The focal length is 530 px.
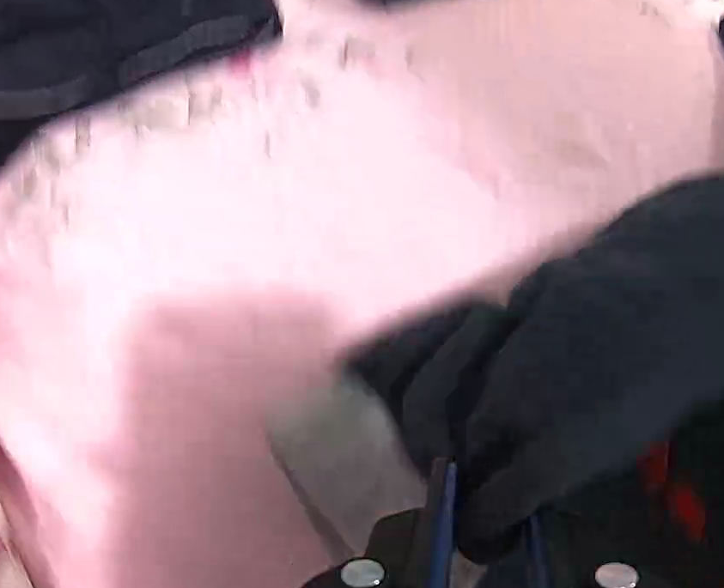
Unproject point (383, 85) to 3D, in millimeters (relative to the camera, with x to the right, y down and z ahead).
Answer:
(9, -131, 316)

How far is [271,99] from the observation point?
0.31 metres

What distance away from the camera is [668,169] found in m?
0.29

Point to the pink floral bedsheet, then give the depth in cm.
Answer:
[228,209], 26.8 cm

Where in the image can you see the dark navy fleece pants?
(701, 346)

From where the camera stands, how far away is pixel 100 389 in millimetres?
222

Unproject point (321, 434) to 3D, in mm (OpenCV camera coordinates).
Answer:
(-17, 55, 207)

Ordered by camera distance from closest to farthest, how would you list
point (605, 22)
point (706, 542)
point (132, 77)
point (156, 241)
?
point (706, 542) < point (156, 241) < point (132, 77) < point (605, 22)

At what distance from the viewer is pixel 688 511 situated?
18.0cm

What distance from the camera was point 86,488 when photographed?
0.20 metres

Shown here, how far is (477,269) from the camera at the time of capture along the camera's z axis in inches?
9.94

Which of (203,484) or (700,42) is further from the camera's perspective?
(700,42)

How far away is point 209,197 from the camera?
0.27 metres

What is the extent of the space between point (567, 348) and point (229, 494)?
144 millimetres

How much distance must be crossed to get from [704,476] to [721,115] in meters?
0.30

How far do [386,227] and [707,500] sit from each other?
7.91 inches

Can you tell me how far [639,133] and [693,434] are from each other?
0.21 meters

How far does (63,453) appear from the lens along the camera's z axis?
8.12 inches

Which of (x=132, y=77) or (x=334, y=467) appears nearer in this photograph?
(x=334, y=467)
